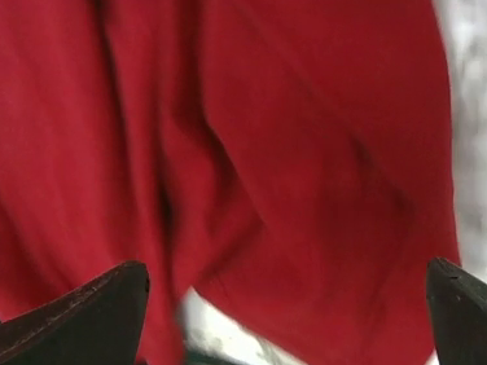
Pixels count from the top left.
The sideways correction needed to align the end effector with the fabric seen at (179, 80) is 41mm to the left.
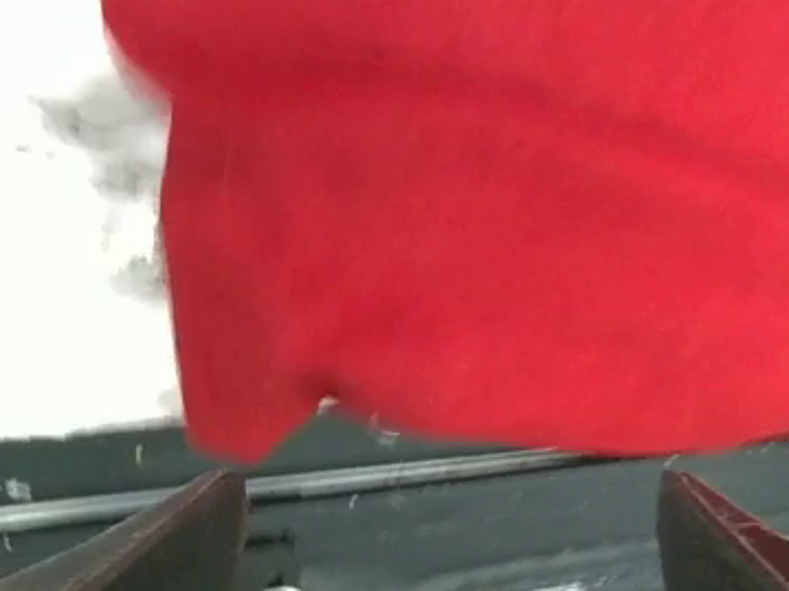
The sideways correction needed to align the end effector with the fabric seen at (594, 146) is 46mm to the right.
